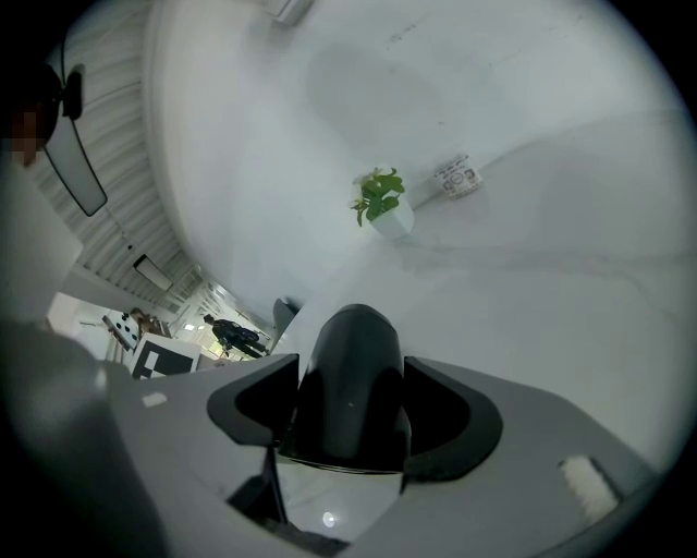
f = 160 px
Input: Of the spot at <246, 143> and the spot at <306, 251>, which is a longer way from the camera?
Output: The spot at <306, 251>.
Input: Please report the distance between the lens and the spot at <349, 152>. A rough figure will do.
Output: 34 cm.
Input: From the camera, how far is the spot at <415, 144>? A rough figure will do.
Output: 28 cm.
